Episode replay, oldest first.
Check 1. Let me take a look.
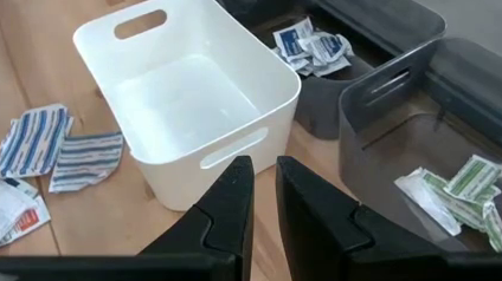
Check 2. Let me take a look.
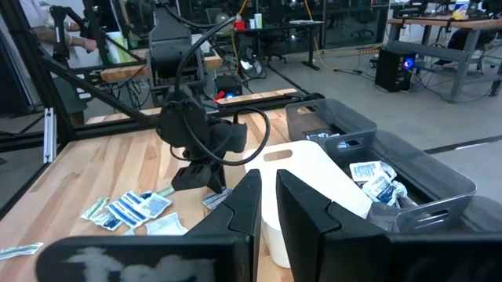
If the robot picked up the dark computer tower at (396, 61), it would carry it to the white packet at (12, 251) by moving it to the left in the frame.
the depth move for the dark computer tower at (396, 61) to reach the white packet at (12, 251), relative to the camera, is closer
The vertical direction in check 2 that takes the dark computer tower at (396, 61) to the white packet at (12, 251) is down.
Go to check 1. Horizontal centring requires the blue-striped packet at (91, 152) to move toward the right.
